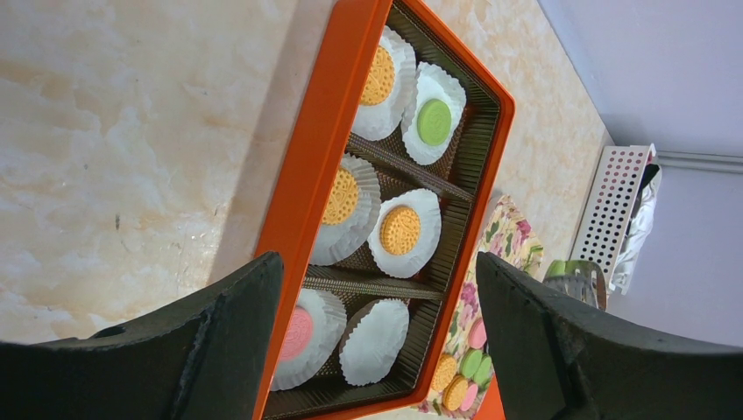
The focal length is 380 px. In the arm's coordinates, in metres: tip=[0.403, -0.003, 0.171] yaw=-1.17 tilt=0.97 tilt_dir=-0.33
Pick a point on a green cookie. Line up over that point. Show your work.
Green cookie: pixel (435, 115)
Spot straight below the gripper: (222, 205)
Error right in the image ≈ 0.207 m
Error up in the image ≈ 0.064 m
Image right, in the arm's axes = (cos(yaw), sin(yaw)) = (cos(-1.17), sin(-1.17)) = (0.390, -0.921)
Image up, in the arm's axes = (-sin(yaw), cos(yaw)) = (0.921, 0.390)
Move = error right × image right + error up × image up = 0.207 × (0.390, -0.921) + 0.064 × (0.921, 0.390) = (0.140, -0.166) m
Target = tip + move = (0.403, -0.003) + (0.140, -0.166) = (0.543, -0.169) m
Distance to move = √(0.140² + (-0.166)²) = 0.217 m
Lined up already (within 0.02 m)? 0.217 ≥ 0.02, so no
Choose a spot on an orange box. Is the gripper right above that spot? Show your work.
Orange box: pixel (342, 66)
Spot straight below the gripper: (222, 205)
Error right in the image ≈ 0.073 m
Error up in the image ≈ 0.093 m
Image right, in the arm's axes = (cos(yaw), sin(yaw)) = (cos(-1.17), sin(-1.17)) = (0.390, -0.921)
Image up, in the arm's axes = (-sin(yaw), cos(yaw)) = (0.921, 0.390)
Move = error right × image right + error up × image up = 0.073 × (0.390, -0.921) + 0.093 × (0.921, 0.390) = (0.114, -0.031) m
Target = tip + move = (0.403, -0.003) + (0.114, -0.031) = (0.517, -0.034) m
Distance to move = √(0.114² + (-0.031)²) = 0.118 m
Lined up (within 0.02 m)? 0.118 ≥ 0.02, so no
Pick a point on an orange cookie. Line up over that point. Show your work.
Orange cookie: pixel (380, 79)
Spot straight below the gripper: (222, 205)
Error right in the image ≈ 0.130 m
Error up in the image ≈ 0.091 m
Image right, in the arm's axes = (cos(yaw), sin(yaw)) = (cos(-1.17), sin(-1.17)) = (0.390, -0.921)
Image up, in the arm's axes = (-sin(yaw), cos(yaw)) = (0.921, 0.390)
Move = error right × image right + error up × image up = 0.130 × (0.390, -0.921) + 0.091 × (0.921, 0.390) = (0.135, -0.084) m
Target = tip + move = (0.403, -0.003) + (0.135, -0.084) = (0.538, -0.087) m
Distance to move = √(0.135² + (-0.084)²) = 0.159 m
Lined up already (within 0.02 m)? 0.159 ≥ 0.02, so no
